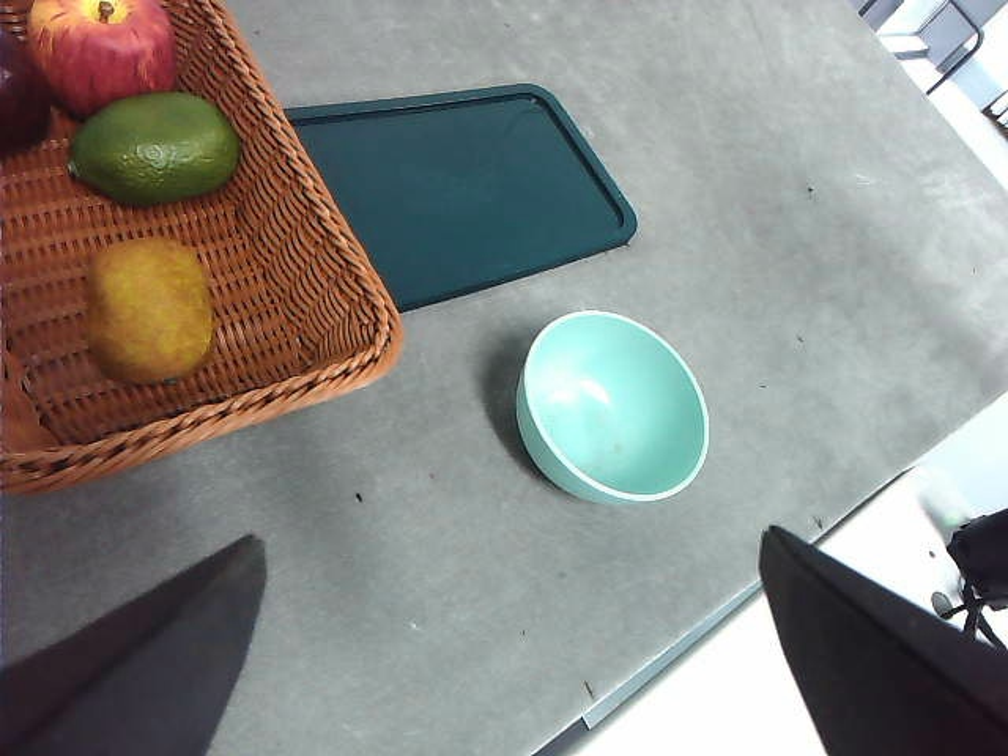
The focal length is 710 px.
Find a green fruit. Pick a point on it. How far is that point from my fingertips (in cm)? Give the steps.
Where the fingertips would meet: at (521, 550), depth: about 12.3 cm
Green fruit: at (155, 148), depth: about 36.3 cm
Ahead = object depth - fingertip depth = 36.3 - 12.3 = 24.0 cm
Right of the fingertips: about -18.3 cm
Down from the fingertips: about -14.6 cm
Straight-line distance = sqrt(ahead^2 + right^2 + down^2) = sqrt(24.0^2 + (-18.3)^2 + (-14.6)^2) = 33.5 cm
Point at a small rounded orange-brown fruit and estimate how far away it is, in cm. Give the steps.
Location: (151, 311)
Edge pixels: (152, 238), (152, 383)
Apparent size = 383 - 238 = 145 px
Physical size: about 6.7 cm
Depth = focal length * physical size / apparent size = 710 * 6.7 / 145 = 32.8 cm
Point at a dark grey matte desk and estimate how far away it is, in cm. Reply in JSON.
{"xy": [473, 553], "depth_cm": 38.9}
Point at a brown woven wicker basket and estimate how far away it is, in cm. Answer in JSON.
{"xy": [301, 270], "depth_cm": 39.0}
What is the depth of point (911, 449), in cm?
57.7
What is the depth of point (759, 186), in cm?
67.2
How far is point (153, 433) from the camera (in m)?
0.29
